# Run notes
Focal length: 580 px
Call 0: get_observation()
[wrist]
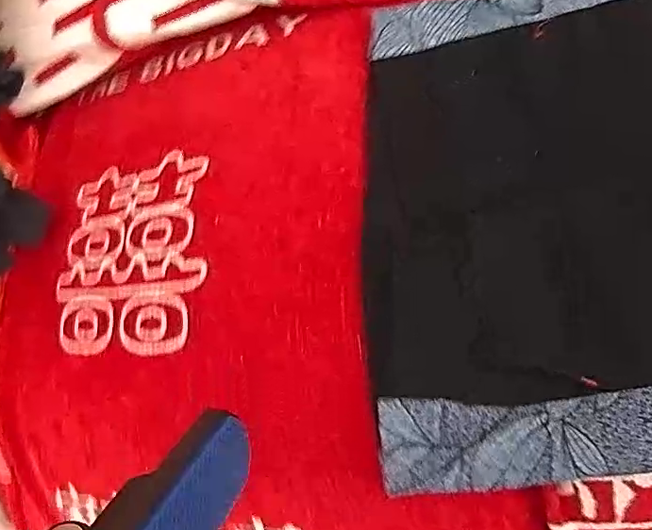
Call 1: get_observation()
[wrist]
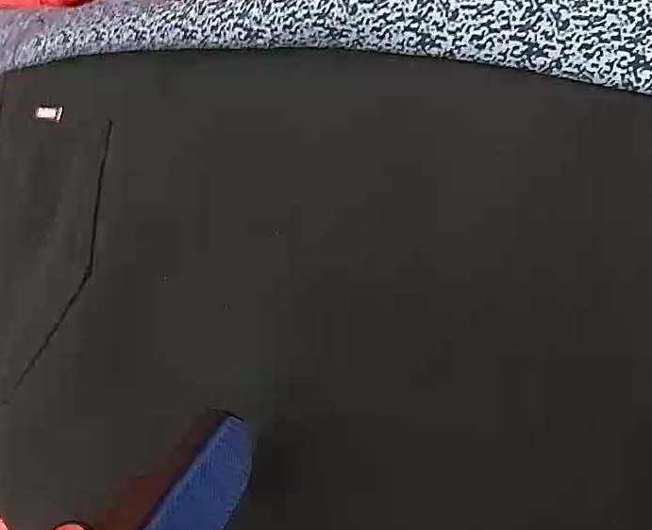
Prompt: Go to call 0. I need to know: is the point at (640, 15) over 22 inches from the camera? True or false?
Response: false

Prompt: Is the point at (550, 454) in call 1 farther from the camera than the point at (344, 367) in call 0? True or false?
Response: false

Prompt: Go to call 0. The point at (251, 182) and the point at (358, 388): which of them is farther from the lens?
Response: the point at (251, 182)

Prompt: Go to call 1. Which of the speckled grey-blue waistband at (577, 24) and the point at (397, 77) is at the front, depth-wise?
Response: the speckled grey-blue waistband at (577, 24)

